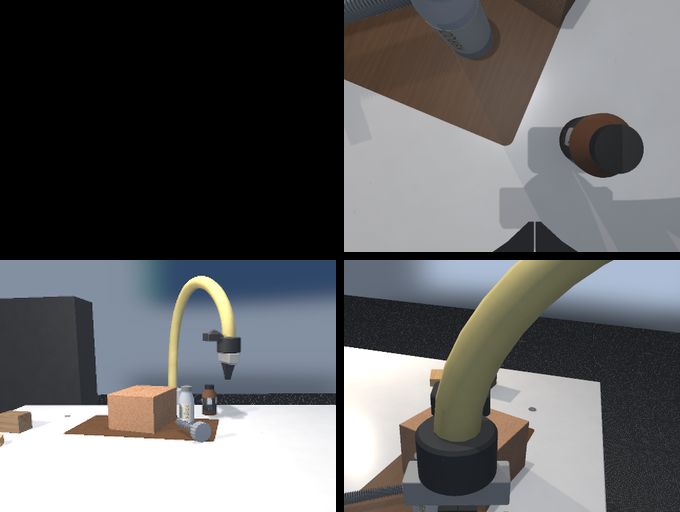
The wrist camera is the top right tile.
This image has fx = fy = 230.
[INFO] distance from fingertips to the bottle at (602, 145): 64 mm
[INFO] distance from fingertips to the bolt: 240 mm
